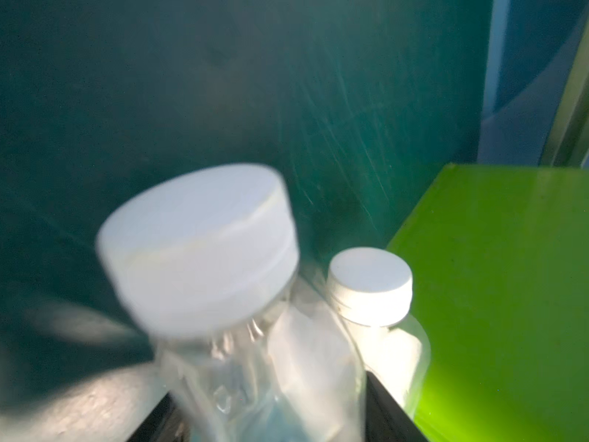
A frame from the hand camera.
Question: Which of the surface at (480,295) and the surface at (177,138) is the camera farther from?
Answer: The surface at (480,295) is the farther one.

Question: Give me the depth of the surface at (89,241).
Answer: 6.3 centimeters from the camera.

Question: camera to the surface at (90,127) distance pls
Answer: I'd estimate 6.0 centimeters.

Question: What's the z-distance of the surface at (537,205) from the camera?
Answer: 21.3 centimeters from the camera.

Question: Estimate how far from the lens the surface at (473,200) is.
Answer: It's roughly 23.5 centimeters from the lens.

